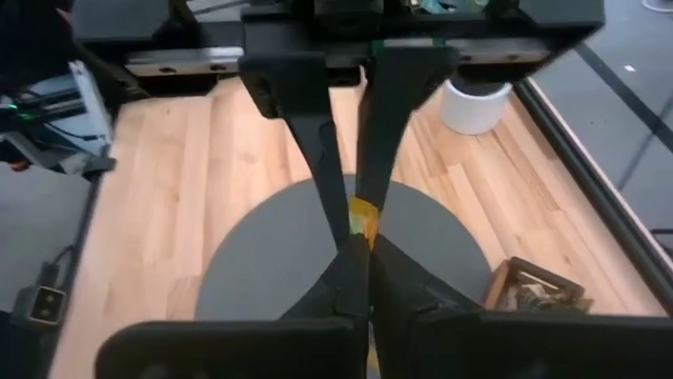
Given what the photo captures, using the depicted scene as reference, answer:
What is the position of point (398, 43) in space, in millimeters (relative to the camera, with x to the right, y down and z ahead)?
(22, -51, 117)

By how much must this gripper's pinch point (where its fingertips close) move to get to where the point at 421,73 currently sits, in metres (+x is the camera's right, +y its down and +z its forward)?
(0.019, -0.059, 0.007)

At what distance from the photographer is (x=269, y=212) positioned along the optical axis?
1.645ft

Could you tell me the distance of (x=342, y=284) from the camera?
0.071 meters

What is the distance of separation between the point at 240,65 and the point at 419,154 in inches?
17.26

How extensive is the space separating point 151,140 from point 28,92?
0.346 metres

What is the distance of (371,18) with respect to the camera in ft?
0.381

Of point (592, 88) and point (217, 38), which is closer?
point (217, 38)

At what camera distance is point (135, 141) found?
2.080ft

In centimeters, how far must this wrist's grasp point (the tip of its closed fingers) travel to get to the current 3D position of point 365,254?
2.2

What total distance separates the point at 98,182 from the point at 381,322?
664mm

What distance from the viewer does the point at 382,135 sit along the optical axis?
0.125 meters

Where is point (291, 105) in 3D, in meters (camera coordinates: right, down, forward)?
(-0.015, -0.030, 0.121)

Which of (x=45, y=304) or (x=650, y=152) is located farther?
(x=650, y=152)

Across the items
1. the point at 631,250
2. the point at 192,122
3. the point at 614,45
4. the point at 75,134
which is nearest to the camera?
the point at 631,250

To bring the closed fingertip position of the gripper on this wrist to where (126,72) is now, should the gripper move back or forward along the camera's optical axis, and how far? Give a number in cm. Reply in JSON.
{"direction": "forward", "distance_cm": 2.1}

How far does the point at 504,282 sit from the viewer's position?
0.358 metres

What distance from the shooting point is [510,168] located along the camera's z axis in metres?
0.483

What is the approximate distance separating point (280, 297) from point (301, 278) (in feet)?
0.115

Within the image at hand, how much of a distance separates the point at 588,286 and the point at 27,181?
89.3cm

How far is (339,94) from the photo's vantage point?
617 millimetres

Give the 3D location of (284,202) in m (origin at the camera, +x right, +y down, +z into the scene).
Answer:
(-0.073, 0.017, 0.507)

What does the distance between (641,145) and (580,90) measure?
37.3cm

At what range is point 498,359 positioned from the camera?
0.037m

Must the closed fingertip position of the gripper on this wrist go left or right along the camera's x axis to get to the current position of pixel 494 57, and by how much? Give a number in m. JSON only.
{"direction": "right", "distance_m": 0.055}

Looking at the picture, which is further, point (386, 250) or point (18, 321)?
point (18, 321)

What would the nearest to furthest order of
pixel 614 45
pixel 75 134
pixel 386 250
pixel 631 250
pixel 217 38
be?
1. pixel 386 250
2. pixel 217 38
3. pixel 631 250
4. pixel 75 134
5. pixel 614 45
